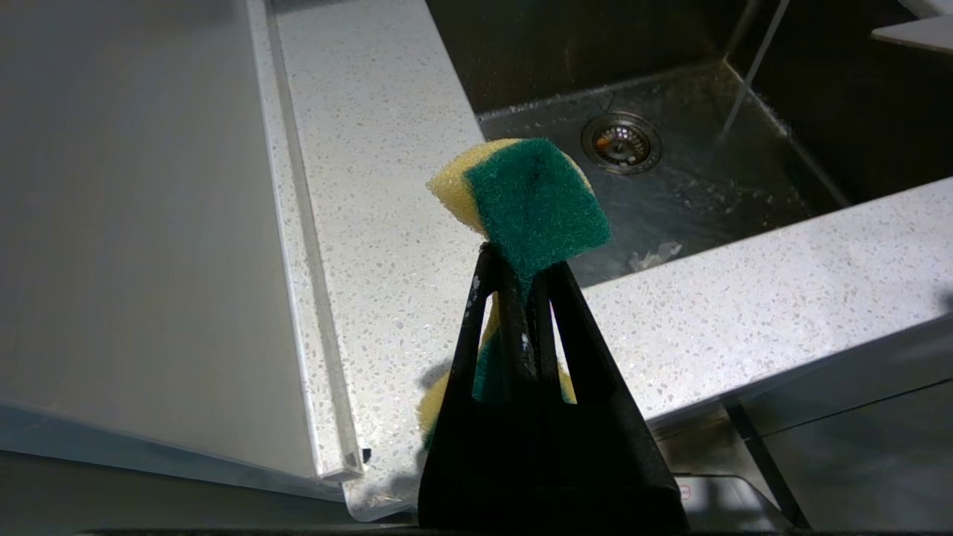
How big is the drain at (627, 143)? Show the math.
Real size ≈ 11.6 cm
Edges: (582, 143), (660, 143)
Apparent size = 660 - 582 = 78 px
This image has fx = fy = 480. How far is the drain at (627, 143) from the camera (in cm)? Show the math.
Depth = focal length · real size / apparent size = 480 · 11.6 / 78 = 71.4 cm
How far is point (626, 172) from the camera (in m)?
0.686
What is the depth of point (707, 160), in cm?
69.6
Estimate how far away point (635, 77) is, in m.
0.759
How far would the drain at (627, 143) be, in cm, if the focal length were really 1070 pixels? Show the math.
Depth = focal length · real size / apparent size = 1070 · 11.6 / 78 = 159.1 cm
